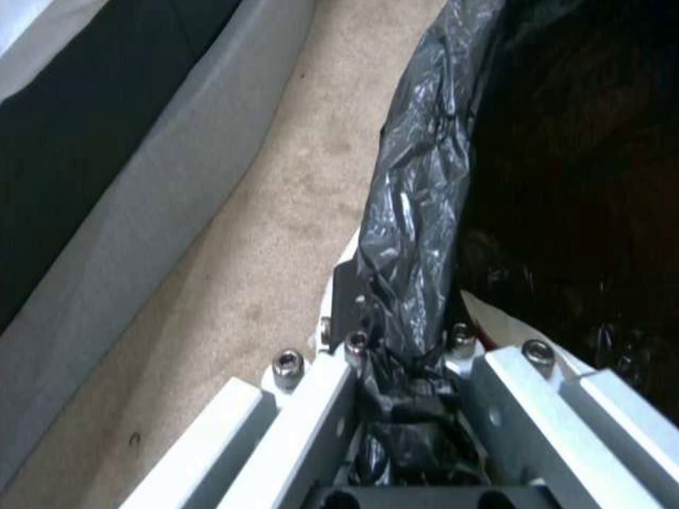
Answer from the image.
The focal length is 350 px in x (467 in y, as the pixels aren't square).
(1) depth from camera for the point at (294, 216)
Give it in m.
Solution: 0.661 meters
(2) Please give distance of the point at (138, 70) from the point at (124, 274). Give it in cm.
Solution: 23.7 centimeters
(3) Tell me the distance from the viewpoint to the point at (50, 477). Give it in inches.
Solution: 19.5 inches
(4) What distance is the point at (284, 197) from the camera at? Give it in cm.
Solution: 68.9 centimeters
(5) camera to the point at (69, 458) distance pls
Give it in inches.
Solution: 19.9 inches
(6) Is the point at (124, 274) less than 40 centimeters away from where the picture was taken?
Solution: no
